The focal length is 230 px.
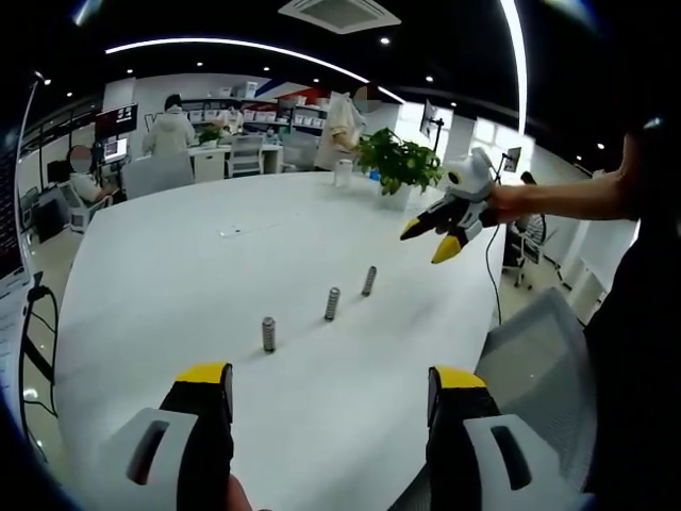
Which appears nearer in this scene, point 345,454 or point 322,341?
point 345,454

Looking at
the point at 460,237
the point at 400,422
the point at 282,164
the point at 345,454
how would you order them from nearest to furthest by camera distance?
the point at 345,454 → the point at 400,422 → the point at 460,237 → the point at 282,164

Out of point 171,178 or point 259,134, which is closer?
point 171,178

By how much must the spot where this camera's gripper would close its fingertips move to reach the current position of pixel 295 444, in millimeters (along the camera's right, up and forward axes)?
(-45, -125, 61)

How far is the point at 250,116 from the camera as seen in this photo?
4.30m

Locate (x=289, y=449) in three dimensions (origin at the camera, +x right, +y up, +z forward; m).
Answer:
(-0.046, -0.187, 0.170)

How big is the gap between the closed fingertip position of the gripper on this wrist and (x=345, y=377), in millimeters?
166

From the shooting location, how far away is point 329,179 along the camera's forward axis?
4.065 feet

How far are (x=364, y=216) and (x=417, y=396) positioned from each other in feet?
2.05

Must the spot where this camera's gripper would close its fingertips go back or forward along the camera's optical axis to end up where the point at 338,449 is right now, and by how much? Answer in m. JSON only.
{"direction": "forward", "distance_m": 0.062}

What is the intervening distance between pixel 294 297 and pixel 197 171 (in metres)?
2.84

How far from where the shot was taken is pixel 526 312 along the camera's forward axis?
298 millimetres

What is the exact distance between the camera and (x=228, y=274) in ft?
1.28

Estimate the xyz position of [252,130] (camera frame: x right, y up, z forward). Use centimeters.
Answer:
(-202.2, 333.5, 453.7)

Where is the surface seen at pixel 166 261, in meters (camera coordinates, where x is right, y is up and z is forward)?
(-0.358, 0.010, 0.380)

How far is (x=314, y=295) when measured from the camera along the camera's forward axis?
384 mm

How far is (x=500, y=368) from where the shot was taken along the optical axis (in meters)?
0.28

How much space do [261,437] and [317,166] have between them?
1789 mm

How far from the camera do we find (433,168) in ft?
2.55

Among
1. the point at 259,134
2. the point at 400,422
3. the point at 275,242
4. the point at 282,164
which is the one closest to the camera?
the point at 400,422

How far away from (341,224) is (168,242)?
491mm

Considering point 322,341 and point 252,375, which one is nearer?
point 252,375

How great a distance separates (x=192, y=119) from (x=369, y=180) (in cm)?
497.2

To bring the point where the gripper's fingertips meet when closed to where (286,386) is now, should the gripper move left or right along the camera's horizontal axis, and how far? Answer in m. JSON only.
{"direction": "left", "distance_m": 0.061}

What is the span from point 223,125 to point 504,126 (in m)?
6.29

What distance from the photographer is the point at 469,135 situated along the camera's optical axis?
13.674 feet

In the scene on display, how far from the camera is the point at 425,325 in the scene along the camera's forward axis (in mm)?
362
